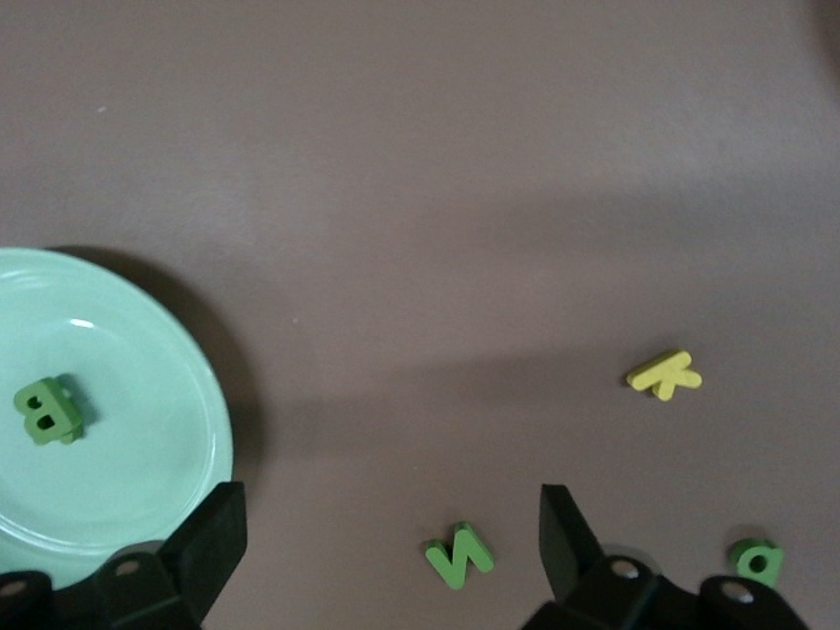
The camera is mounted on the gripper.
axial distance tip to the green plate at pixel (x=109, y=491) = 124 millimeters
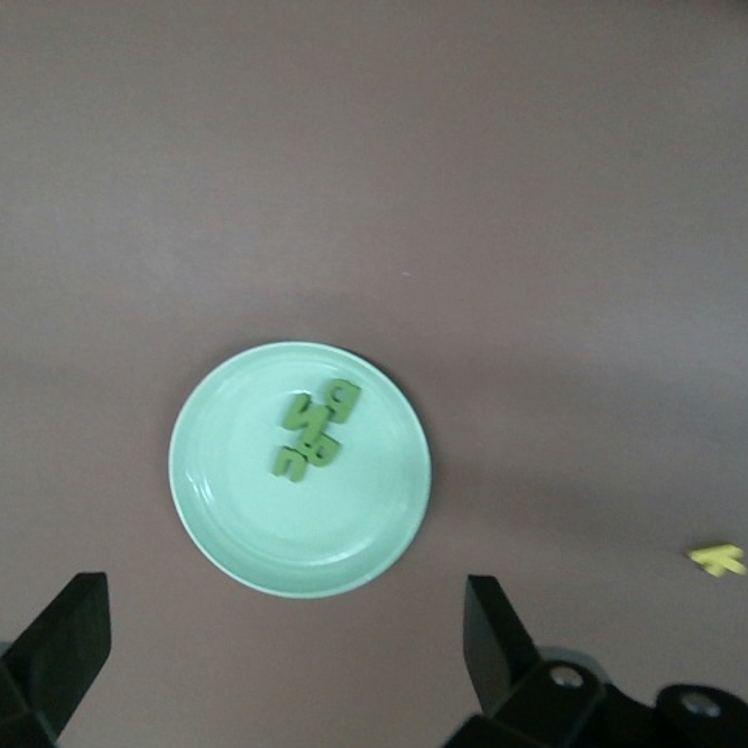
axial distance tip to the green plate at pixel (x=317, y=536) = 316 millimeters
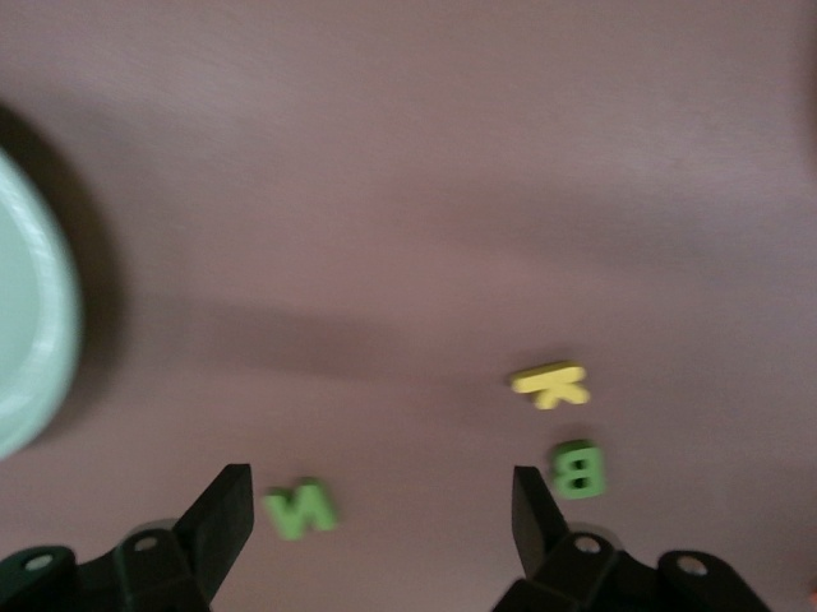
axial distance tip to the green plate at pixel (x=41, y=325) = 84 millimeters
